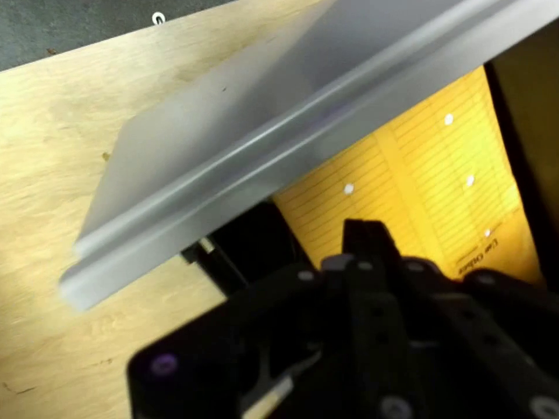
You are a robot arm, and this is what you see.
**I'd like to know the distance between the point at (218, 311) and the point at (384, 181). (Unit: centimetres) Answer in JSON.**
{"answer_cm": 32.5}

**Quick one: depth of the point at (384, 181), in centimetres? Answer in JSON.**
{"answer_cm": 40.8}

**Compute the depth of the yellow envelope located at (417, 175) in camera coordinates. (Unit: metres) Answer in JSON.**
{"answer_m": 0.422}

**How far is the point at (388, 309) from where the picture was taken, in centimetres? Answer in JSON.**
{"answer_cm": 10.1}

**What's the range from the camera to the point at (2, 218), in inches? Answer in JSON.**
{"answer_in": 19.2}

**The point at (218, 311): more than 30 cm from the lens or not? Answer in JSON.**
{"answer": false}

